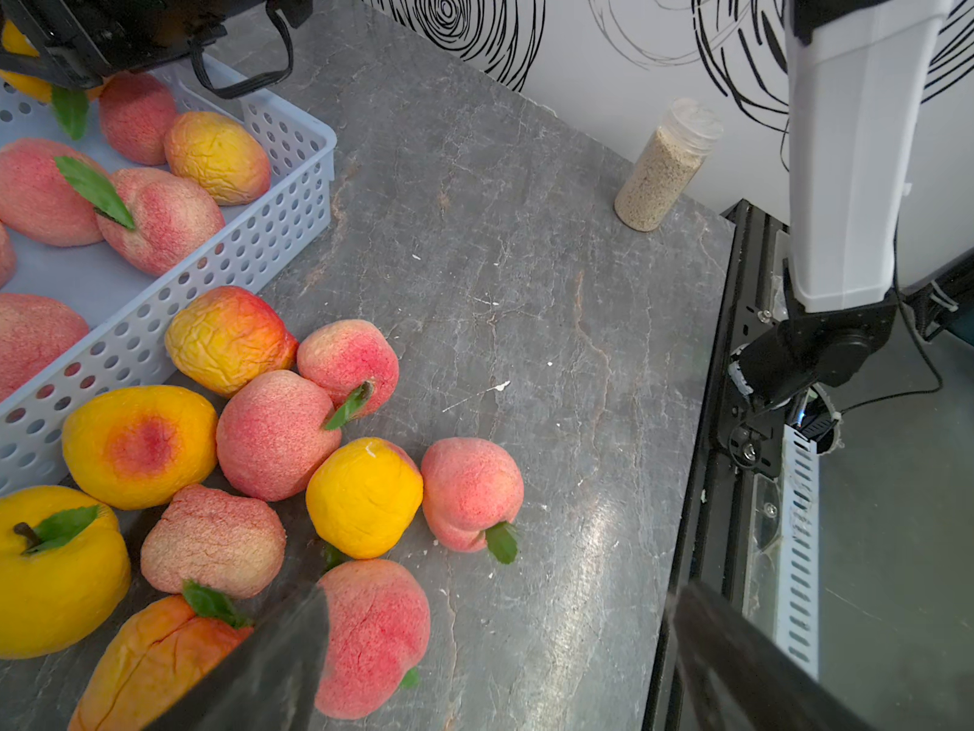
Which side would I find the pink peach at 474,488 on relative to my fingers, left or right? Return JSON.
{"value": "left"}
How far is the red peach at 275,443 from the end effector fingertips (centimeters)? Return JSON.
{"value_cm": 18.8}
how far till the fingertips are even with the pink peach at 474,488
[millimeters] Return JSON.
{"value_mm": 129}
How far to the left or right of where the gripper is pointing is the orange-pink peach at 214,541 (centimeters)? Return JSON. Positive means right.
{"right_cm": -14.9}
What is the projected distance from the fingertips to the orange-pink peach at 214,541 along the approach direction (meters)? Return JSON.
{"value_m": 0.090}
